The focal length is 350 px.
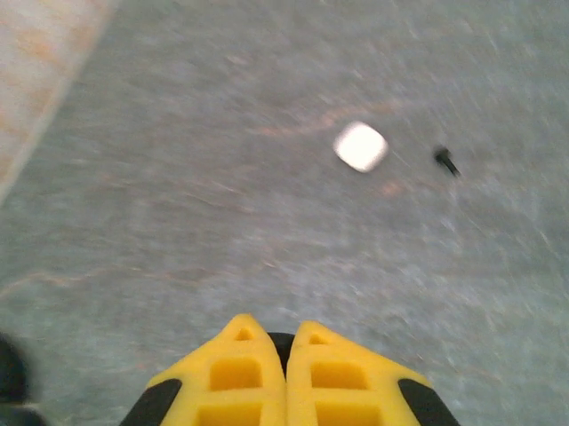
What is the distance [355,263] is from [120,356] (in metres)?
0.283

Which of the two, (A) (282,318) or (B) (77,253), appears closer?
(A) (282,318)

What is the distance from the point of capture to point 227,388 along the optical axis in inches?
2.81

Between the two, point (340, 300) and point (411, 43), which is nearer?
point (340, 300)

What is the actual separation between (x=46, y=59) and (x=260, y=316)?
0.605m

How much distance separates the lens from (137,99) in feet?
1.680

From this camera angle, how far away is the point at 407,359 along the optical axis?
1.011ft

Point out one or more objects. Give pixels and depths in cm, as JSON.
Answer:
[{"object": "desk", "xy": [178, 222], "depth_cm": 42.3}, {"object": "white case", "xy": [361, 146], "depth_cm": 36.6}, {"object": "black earbud", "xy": [444, 161], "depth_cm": 34.7}]

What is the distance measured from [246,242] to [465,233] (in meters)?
0.223

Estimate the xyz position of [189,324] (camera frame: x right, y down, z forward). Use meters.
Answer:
(-0.107, 0.125, 0.377)

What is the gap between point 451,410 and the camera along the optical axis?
287mm

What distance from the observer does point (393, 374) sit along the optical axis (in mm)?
65

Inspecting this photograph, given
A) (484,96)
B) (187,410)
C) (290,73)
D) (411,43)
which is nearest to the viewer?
(187,410)

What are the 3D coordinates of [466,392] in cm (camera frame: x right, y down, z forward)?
(14.9, 15.3, 28.8)

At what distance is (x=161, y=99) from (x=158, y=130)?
50 millimetres

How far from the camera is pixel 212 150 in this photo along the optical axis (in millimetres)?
442

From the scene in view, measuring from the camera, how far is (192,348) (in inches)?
14.48

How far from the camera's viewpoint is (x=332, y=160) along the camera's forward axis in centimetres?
39.0
